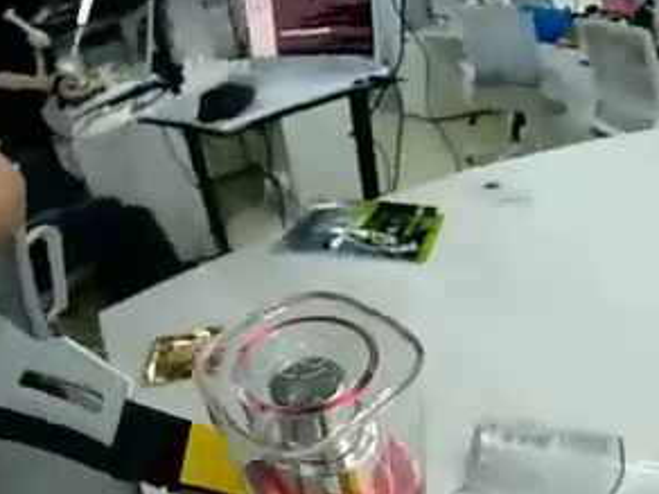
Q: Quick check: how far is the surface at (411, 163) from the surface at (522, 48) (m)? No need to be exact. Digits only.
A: 1.0
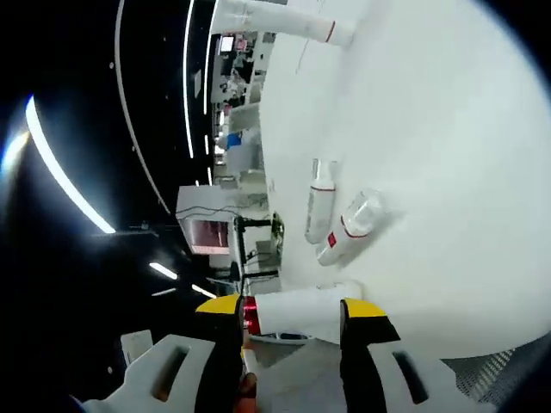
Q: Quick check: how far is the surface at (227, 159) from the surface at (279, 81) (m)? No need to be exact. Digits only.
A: 2.4
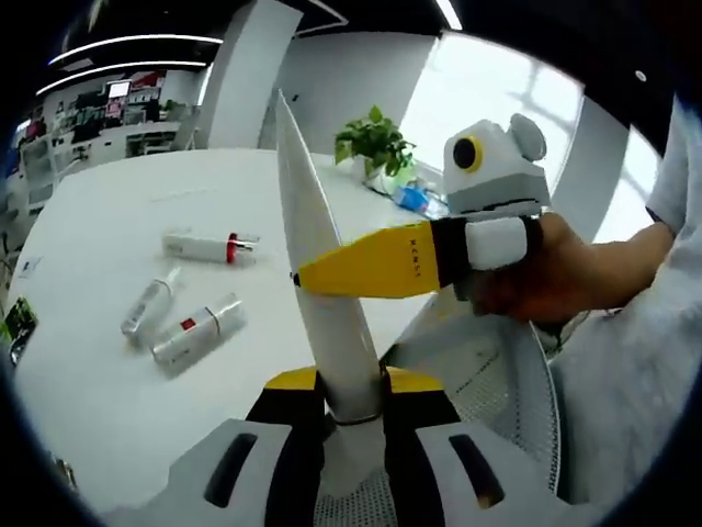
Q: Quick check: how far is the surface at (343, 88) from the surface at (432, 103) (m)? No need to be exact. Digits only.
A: 1.1
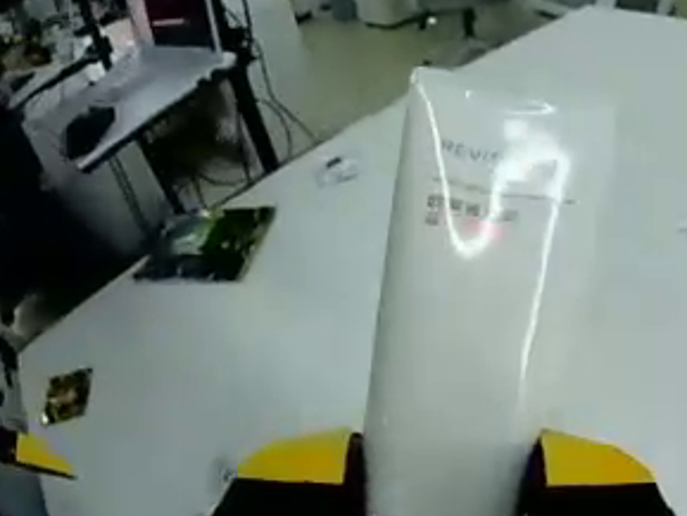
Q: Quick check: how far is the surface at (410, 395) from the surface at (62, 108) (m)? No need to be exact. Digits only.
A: 1.8
